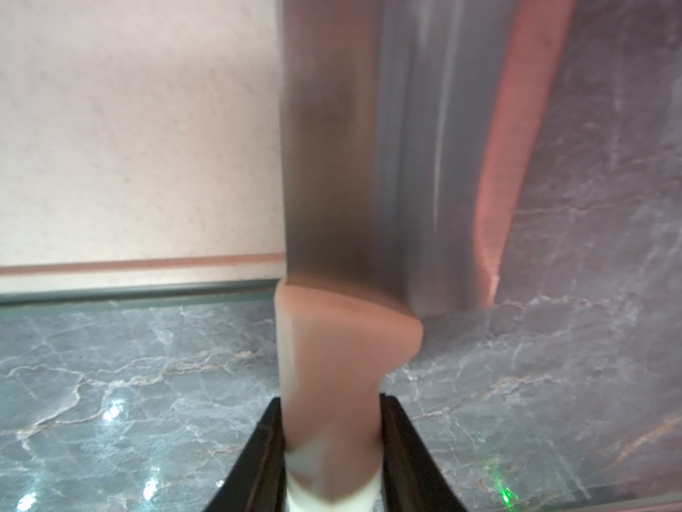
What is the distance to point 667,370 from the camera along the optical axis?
0.136 metres

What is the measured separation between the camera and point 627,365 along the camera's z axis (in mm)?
130

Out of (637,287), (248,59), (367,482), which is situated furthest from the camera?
(637,287)

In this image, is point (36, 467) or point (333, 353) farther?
point (36, 467)

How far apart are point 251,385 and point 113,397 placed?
0.047 meters

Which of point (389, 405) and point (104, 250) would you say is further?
point (389, 405)

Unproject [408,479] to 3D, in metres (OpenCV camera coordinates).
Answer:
(0.016, 0.049, 0.068)

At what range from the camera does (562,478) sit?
17.2 centimetres

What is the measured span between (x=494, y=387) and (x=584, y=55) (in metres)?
0.110

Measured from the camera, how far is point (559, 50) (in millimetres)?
66

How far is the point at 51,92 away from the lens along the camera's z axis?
52 millimetres

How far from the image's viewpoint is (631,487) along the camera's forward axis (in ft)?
0.627

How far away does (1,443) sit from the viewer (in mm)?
101

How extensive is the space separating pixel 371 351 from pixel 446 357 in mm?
55

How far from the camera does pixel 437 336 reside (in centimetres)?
10.5

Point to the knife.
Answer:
(370, 155)

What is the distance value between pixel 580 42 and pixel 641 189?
0.163 feet

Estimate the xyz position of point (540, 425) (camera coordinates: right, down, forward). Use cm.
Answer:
(9.6, 7.6, 14.3)
